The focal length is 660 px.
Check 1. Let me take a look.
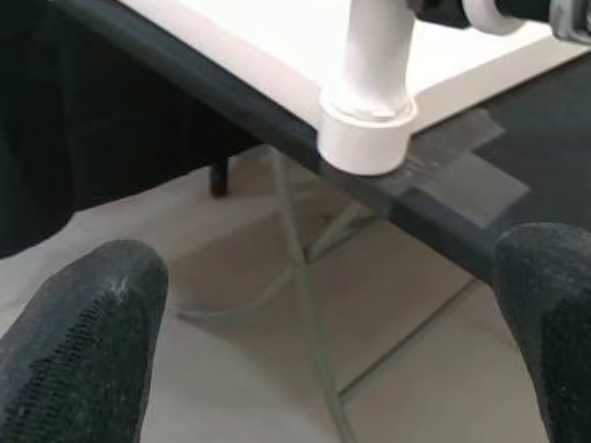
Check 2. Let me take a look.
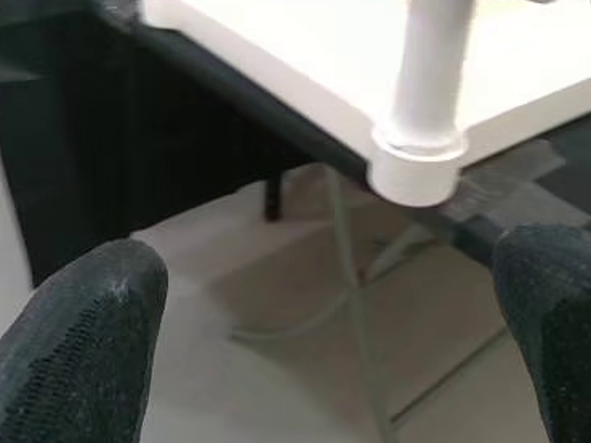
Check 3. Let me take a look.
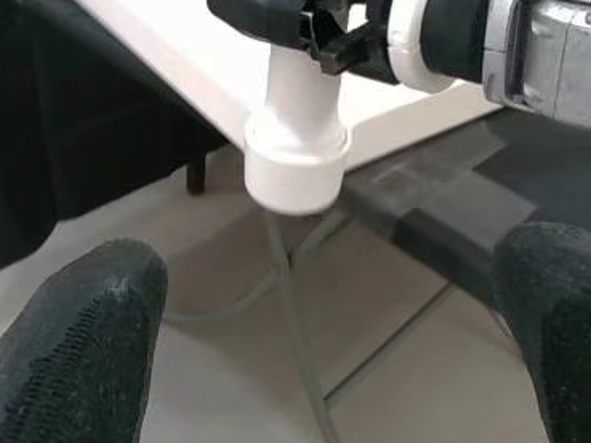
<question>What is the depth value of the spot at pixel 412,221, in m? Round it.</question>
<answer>0.35 m</answer>
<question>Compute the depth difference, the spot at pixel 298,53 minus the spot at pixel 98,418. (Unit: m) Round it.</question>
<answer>0.23 m</answer>
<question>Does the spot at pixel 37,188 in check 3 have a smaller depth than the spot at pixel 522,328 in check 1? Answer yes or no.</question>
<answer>No</answer>
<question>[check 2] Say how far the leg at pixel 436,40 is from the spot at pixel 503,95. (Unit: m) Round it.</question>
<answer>0.13 m</answer>
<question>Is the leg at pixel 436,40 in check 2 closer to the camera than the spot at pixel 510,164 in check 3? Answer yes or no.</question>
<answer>Yes</answer>
